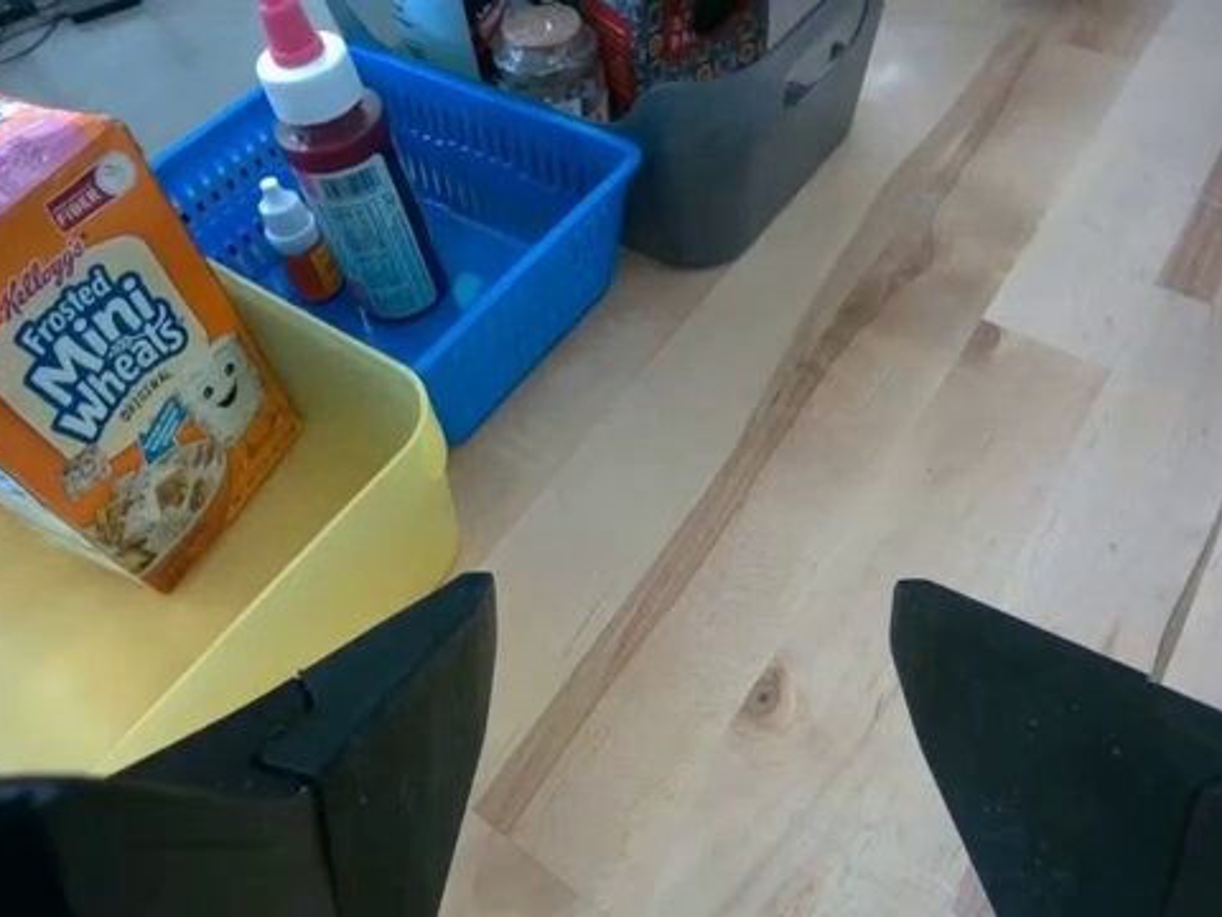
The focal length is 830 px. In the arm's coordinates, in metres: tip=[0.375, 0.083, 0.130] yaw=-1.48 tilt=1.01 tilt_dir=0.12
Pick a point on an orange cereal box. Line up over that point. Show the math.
Orange cereal box: at (21, 322)
Spot straight below the gripper: (688, 839)
Error right in the image ≈ -0.146 m
Error up in the image ≈ 0.086 m
Image right, in the arm's axes = (cos(yaw), sin(yaw)) = (cos(-1.48), sin(-1.48)) = (0.091, -0.996)
Image up, in the arm's axes = (-sin(yaw), cos(yaw)) = (0.996, 0.091)
Move = error right × image right + error up × image up = -0.146 × (0.091, -0.996) + 0.086 × (0.996, 0.091) = (0.072, 0.153) m
Goal = tip + move = (0.375, 0.083) + (0.072, 0.153) = (0.447, 0.236) m
Length of the move = √(0.072² + 0.153²) = 0.169 m
Lined up before the move (within 0.02 m)? 0.169 ≥ 0.02, so no
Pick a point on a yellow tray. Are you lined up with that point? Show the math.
Yellow tray: at (49, 666)
Spot straight below the gripper: (688, 839)
Error right in the image ≈ -0.190 m
Error up in the image ≈ 0.051 m
Image right, in the arm's axes = (cos(yaw), sin(yaw)) = (cos(-1.48), sin(-1.48)) = (0.091, -0.996)
Image up, in the arm's axes = (-sin(yaw), cos(yaw)) = (0.996, 0.091)
Move = error right × image right + error up × image up = -0.190 × (0.091, -0.996) + 0.051 × (0.996, 0.091) = (0.034, 0.194) m
Goal = tip + move = (0.375, 0.083) + (0.034, 0.194) = (0.409, 0.277) m
Length of the move = √(0.034² + 0.194²) = 0.197 m
Lined up (within 0.02 m)? 0.197 ≥ 0.02, so no
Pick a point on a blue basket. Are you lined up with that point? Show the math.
Blue basket: at (520, 174)
Spot straight below the gripper: (688, 839)
Error right in the image ≈ -0.051 m
Error up in the image ≈ 0.214 m
Image right, in the arm's axes = (cos(yaw), sin(yaw)) = (cos(-1.48), sin(-1.48)) = (0.091, -0.996)
Image up, in the arm's axes = (-sin(yaw), cos(yaw)) = (0.996, 0.091)
Move = error right × image right + error up × image up = -0.051 × (0.091, -0.996) + 0.214 × (0.996, 0.091) = (0.209, 0.070) m
Goal = tip + move = (0.375, 0.083) + (0.209, 0.070) = (0.584, 0.153) m
Length of the move = √(0.209² + 0.070²) = 0.220 m
Lined up (within 0.02 m)? 0.220 ≥ 0.02, so no
